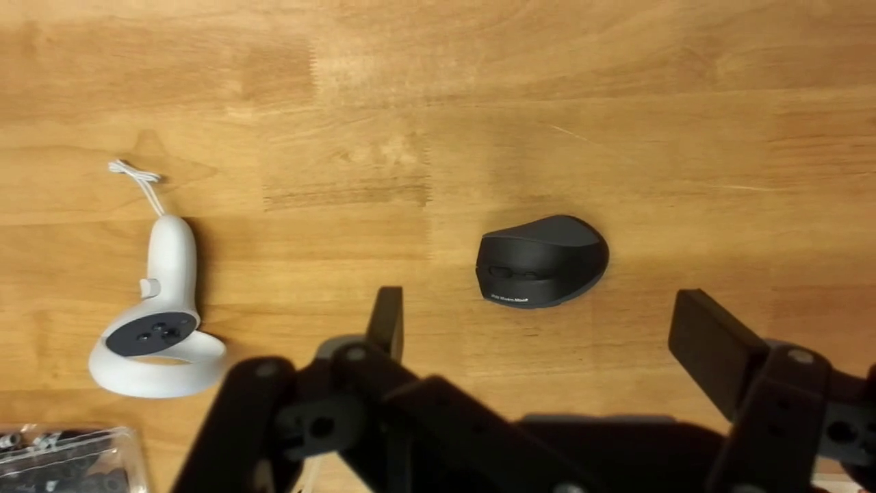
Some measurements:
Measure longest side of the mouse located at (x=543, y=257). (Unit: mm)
~103 millimeters
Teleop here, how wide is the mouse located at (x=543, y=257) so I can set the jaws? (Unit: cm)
~7 centimeters
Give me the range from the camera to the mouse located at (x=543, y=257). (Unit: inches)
~15 inches
